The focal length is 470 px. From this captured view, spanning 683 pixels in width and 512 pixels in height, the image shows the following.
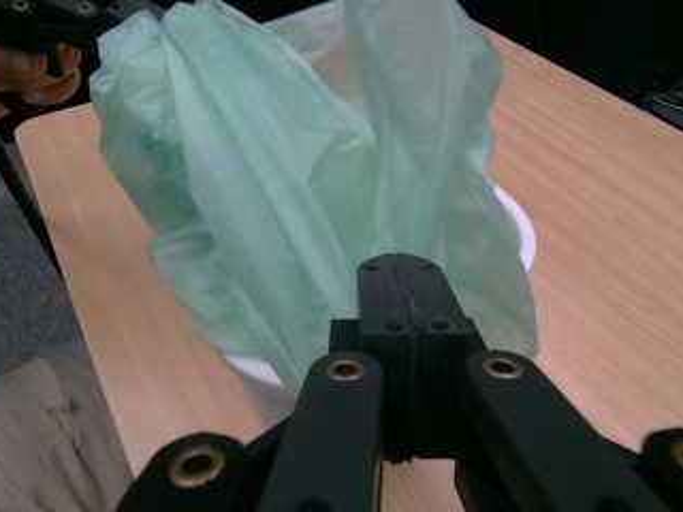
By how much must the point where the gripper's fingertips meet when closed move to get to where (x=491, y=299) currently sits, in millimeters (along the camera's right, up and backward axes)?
(40, -9, -47)

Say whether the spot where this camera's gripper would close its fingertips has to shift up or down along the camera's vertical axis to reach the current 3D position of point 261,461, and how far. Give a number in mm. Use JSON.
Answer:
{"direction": "down", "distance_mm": 21}

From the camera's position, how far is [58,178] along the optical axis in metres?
0.432

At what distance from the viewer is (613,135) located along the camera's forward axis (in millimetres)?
487

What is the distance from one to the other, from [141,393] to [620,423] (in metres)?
0.300

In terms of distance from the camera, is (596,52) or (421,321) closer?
(421,321)

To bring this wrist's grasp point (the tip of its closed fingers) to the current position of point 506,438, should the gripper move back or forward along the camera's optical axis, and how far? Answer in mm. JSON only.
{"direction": "back", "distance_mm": 57}

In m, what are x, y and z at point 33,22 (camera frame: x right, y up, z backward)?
(-0.126, 0.095, -0.191)

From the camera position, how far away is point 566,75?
1.868ft

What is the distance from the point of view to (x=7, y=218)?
128.0cm

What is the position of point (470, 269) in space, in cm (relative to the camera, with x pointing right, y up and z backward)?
(4.4, -0.5, -15.7)

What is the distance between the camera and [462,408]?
0.075 metres

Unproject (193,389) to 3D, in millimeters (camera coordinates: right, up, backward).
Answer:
(-94, -85, -297)

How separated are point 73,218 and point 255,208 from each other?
0.324 metres

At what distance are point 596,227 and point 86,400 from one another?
44.1cm

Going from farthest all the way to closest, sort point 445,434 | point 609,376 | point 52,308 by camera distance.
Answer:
1. point 52,308
2. point 609,376
3. point 445,434

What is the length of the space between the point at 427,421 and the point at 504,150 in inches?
17.16

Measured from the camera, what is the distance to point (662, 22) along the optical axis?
143.0 centimetres

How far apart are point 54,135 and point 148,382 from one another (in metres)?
0.315

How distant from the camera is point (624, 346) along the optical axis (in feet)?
1.043

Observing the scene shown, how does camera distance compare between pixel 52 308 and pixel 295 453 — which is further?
pixel 52 308

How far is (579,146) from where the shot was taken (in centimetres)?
47.2

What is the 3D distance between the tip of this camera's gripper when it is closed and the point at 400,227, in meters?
0.044

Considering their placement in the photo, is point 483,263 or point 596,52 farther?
point 596,52

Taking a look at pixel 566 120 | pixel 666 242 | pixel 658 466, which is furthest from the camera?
pixel 566 120

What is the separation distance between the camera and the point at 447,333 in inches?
3.02

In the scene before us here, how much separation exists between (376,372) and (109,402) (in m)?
0.280
